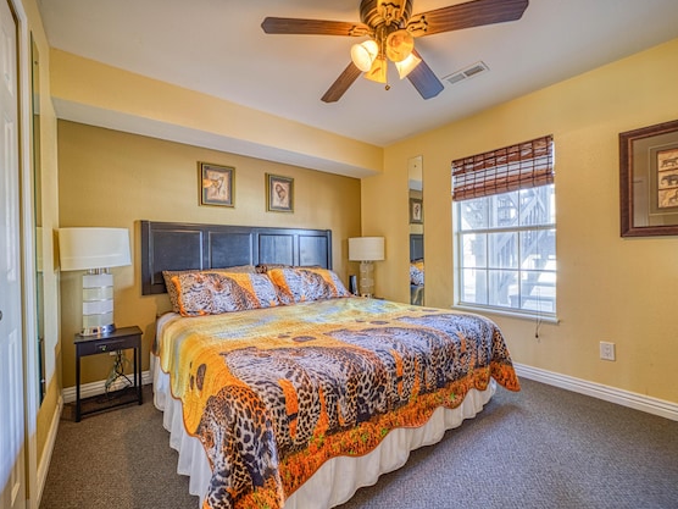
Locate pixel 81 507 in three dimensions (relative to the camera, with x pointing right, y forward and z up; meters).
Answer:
(-1.22, 1.50, -1.19)

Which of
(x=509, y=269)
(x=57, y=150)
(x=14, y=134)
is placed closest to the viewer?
(x=14, y=134)

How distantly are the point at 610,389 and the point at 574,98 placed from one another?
2.36 metres

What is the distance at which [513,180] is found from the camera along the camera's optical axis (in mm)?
3005

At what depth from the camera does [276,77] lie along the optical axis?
8.30 ft

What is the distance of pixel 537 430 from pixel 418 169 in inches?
110

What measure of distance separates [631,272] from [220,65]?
3.46 metres

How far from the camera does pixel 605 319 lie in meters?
2.54

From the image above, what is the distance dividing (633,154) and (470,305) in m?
1.85

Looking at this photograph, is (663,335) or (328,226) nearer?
(663,335)

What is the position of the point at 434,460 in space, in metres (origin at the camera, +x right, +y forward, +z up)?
(0.54, 1.82, -1.17)

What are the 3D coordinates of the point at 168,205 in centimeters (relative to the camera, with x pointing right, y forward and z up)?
(-163, 302, 47)

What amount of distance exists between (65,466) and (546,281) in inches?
146

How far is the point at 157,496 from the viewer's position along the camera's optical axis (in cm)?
155

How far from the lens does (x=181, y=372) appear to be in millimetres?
1863

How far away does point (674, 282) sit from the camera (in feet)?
7.30

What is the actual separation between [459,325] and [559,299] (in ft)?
4.07

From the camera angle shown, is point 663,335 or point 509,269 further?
point 509,269

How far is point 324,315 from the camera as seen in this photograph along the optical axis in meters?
2.54

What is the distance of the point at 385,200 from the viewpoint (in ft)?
14.0

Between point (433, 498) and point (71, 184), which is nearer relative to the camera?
point (433, 498)

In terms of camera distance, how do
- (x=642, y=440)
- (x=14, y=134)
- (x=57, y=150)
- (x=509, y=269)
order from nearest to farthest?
1. (x=14, y=134)
2. (x=642, y=440)
3. (x=57, y=150)
4. (x=509, y=269)

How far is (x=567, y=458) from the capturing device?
1.83 metres
